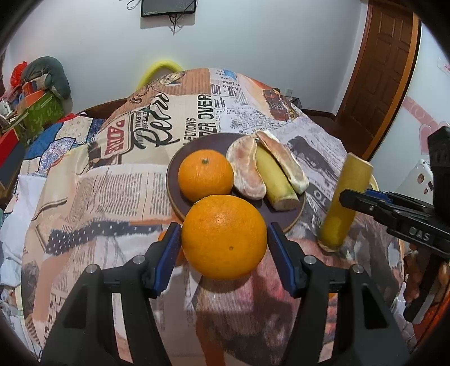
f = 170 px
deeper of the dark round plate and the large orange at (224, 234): The dark round plate
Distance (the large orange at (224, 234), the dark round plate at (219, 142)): 20.1 centimetres
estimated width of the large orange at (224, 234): 5.6 centimetres
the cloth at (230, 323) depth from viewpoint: 11.9 centimetres
